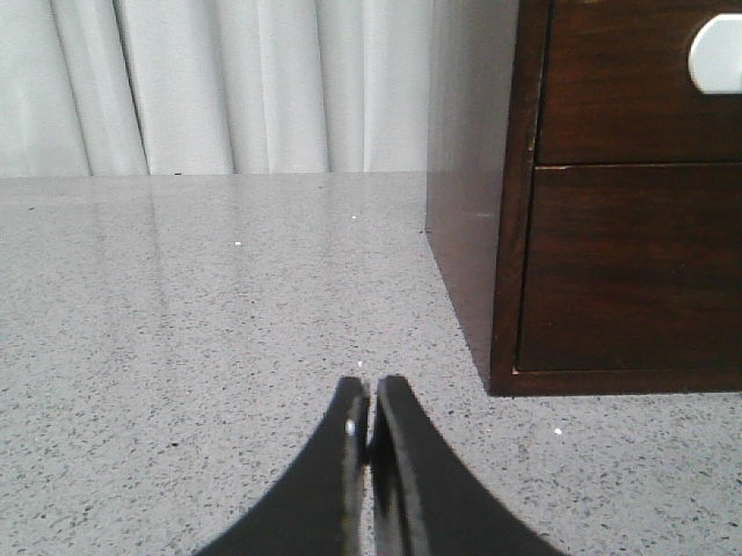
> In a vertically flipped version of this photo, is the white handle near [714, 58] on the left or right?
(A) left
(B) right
B
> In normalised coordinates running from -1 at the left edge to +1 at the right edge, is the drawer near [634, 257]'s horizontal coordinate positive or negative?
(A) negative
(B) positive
B
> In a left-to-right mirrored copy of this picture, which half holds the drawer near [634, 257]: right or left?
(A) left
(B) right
A
